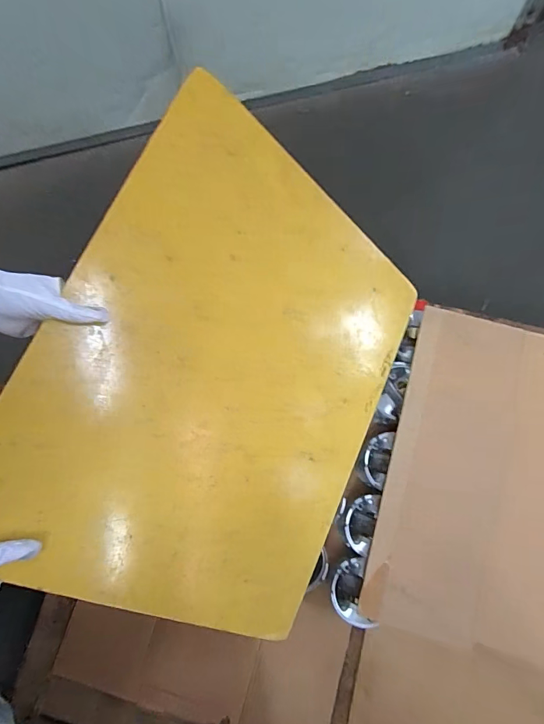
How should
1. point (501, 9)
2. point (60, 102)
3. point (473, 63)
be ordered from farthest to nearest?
point (473, 63) > point (501, 9) > point (60, 102)

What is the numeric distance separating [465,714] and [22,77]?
167.8cm

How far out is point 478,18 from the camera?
131.3 centimetres

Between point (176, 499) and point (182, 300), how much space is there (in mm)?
262

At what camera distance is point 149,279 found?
50.7 centimetres

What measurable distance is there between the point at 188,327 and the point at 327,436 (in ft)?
0.931

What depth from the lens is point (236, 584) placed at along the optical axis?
534 mm

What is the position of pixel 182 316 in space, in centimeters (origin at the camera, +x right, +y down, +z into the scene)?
(-11.9, -5.3, 53.0)

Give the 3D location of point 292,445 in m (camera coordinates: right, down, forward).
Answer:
(0.031, 0.135, 0.603)

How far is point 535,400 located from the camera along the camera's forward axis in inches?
30.62

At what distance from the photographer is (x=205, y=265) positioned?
1.828 ft

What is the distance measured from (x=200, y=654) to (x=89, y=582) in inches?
17.65

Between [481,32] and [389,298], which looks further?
[481,32]

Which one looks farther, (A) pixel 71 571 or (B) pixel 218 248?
(B) pixel 218 248

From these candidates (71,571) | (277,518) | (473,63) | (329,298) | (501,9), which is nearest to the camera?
(71,571)

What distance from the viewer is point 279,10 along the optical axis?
1.192m

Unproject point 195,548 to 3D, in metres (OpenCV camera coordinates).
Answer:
(-0.107, 0.261, 0.512)

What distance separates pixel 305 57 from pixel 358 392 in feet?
3.393

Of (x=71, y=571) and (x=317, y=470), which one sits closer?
(x=71, y=571)

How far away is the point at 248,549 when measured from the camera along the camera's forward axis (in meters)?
0.551

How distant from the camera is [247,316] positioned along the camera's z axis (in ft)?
1.924

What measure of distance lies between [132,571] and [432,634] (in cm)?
50.1

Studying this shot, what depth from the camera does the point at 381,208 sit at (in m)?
1.754
